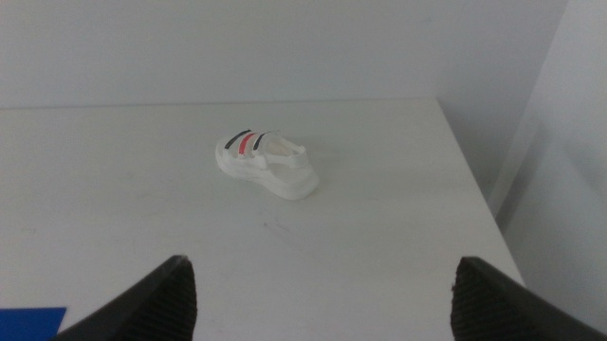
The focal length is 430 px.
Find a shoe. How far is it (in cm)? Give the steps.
Pixel: (267, 163)
Opposite edges: (259, 184), (279, 135)
Size in the image = √((279 - 259)² + (184 - 135)²) = 53 px
Actual size ≈ 6.0 cm
Depth = focal length × actual size / size in the image = 430 × 6.0 / 53 = 48.7 cm
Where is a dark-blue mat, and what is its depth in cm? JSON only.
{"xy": [27, 318], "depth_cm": 36.0}
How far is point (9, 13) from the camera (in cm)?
50.5
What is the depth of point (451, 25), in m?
0.551
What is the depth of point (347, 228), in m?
0.434
